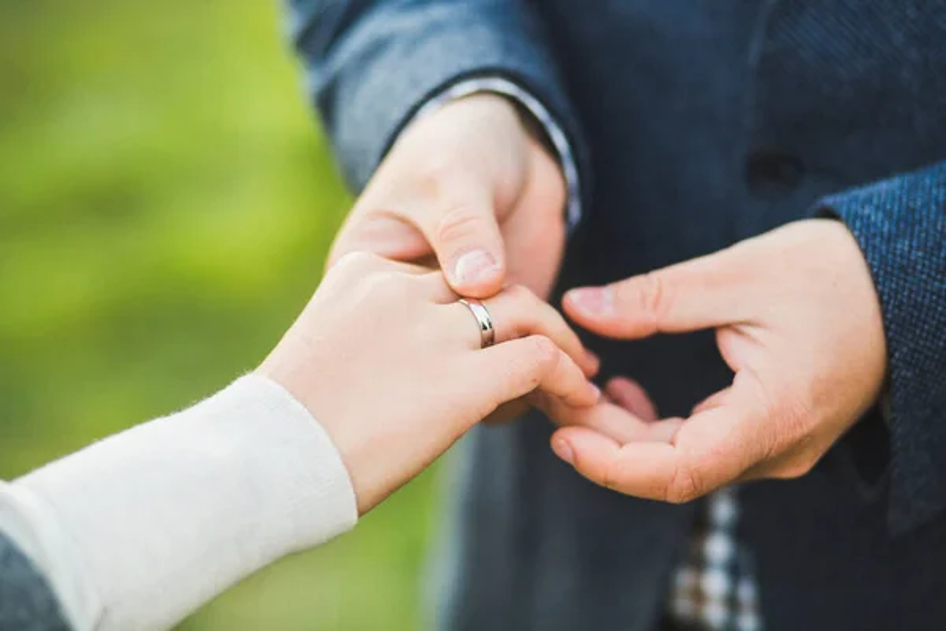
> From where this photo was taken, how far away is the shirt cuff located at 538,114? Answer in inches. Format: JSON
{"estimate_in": 22.8}
